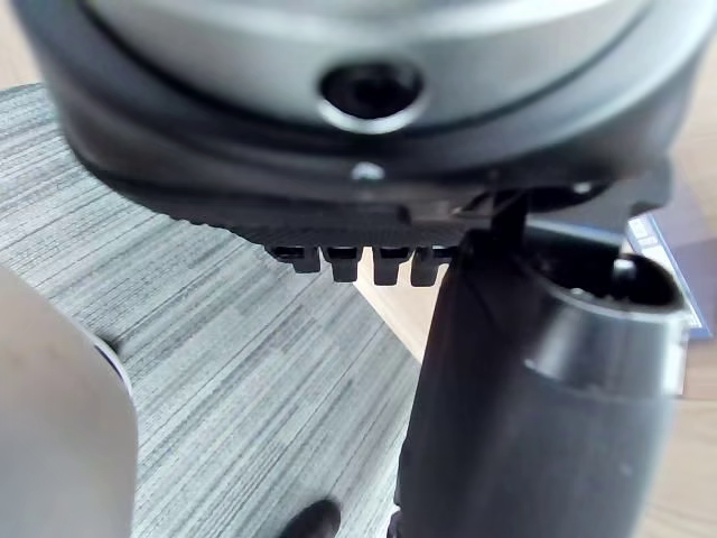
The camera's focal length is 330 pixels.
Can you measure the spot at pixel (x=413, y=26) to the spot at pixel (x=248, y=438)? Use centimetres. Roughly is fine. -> 62 centimeters
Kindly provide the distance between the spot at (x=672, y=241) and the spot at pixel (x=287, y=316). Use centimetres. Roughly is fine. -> 57 centimeters
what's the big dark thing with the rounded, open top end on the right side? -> it's a thick black tube-shaped part with a hollow, shiny end, probably part of the robot or gripper.
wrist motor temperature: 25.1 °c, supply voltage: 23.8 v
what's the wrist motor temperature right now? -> 25.1 °c
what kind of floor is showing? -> grey striped carpet
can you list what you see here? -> there's a silver and black round mechanical part, a row of small black connectors or teeth, a black tube-shaped part, a smooth pale object on the left, a small dark rounded thing at the bottom, and something blue and white on the right.
